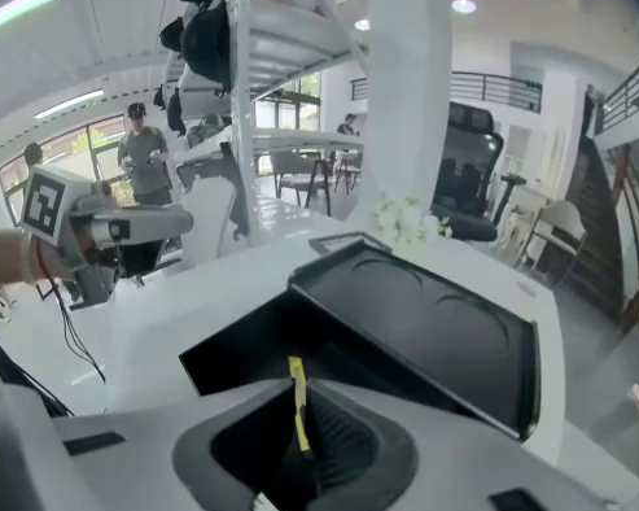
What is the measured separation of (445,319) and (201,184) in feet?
2.612

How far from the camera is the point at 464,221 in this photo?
2.951 feet

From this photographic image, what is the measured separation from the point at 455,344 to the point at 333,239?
0.354 metres

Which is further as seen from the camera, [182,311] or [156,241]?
[182,311]

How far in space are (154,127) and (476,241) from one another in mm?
2630

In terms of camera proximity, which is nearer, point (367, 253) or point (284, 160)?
point (367, 253)

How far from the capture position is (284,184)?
5.285 ft

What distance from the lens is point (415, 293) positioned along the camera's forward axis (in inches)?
7.73

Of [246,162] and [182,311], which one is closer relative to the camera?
[182,311]

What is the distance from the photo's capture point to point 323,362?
0.195m

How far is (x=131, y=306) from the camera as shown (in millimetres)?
240

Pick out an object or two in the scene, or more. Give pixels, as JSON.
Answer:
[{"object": "knife", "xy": [298, 404]}]

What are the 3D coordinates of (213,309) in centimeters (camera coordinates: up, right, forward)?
(-7.7, -15.7, 25.6)

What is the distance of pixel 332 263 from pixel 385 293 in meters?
0.073

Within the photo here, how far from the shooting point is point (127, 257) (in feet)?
0.595

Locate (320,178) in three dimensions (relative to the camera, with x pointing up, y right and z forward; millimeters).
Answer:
(630, 15, 1565)

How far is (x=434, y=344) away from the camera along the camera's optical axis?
138mm

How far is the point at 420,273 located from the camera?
9.16 inches
